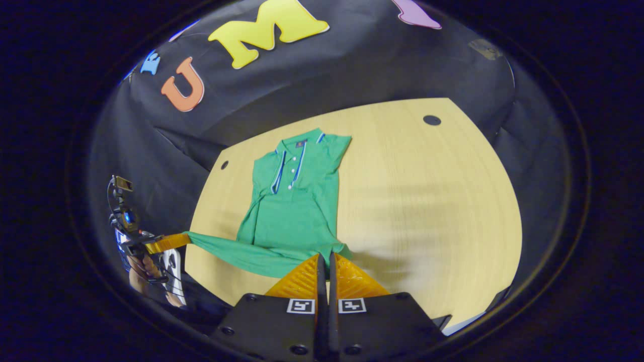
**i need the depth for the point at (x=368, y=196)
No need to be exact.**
Approx. 32 centimeters.

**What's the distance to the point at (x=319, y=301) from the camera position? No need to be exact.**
Approx. 7 centimeters.

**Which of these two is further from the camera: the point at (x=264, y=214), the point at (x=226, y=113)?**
The point at (x=226, y=113).

